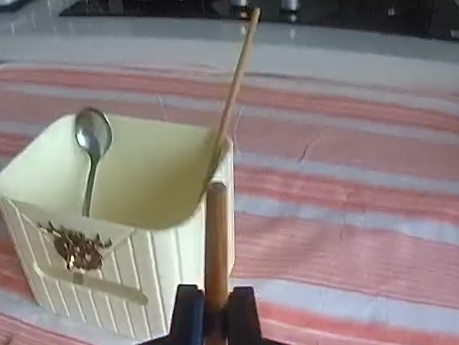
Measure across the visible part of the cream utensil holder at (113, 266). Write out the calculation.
Actual span ~ 16.9 cm
Opposite edges: (72, 316), (132, 118)
Apparent span = sqrt((132 - 72)**2 + (316 - 118)**2) = 207 px
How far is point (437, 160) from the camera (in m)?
0.55
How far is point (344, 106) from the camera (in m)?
0.67
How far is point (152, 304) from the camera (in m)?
0.34
